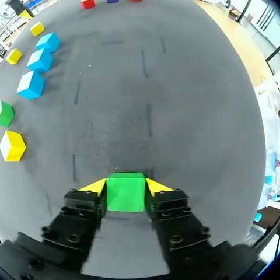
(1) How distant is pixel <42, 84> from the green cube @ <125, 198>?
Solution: Roughly 18.2 centimetres
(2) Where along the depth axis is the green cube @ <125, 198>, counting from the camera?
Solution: Roughly 8.7 centimetres
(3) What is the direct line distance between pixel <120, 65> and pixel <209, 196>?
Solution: Roughly 19.7 centimetres
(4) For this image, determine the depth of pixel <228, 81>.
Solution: Roughly 13.9 centimetres
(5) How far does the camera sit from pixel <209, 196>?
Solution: Roughly 12.1 centimetres
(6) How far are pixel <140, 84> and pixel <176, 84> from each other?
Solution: Roughly 4.3 centimetres
